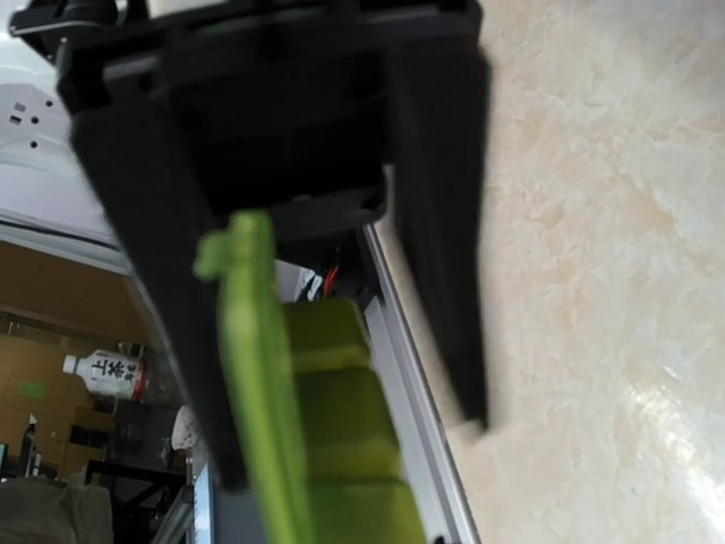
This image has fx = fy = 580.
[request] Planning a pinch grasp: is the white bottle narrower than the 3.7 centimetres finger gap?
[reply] No.
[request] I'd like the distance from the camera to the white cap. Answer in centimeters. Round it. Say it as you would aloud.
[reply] Ninety centimetres.
